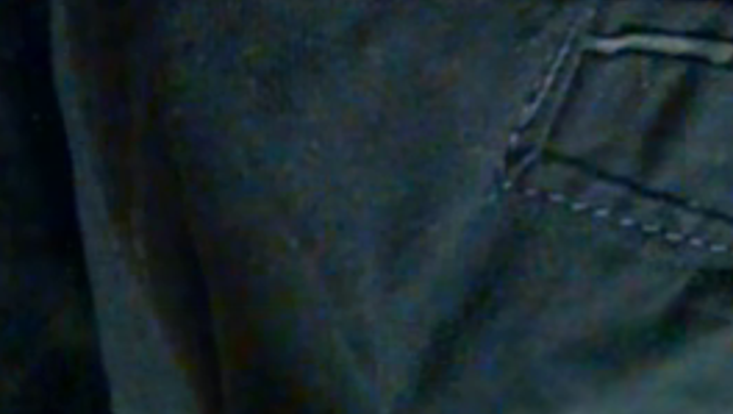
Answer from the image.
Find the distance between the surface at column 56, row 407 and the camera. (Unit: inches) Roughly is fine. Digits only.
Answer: 4
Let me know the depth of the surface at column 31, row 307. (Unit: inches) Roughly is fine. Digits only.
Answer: 4
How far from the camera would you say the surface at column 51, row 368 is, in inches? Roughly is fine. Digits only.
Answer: 4
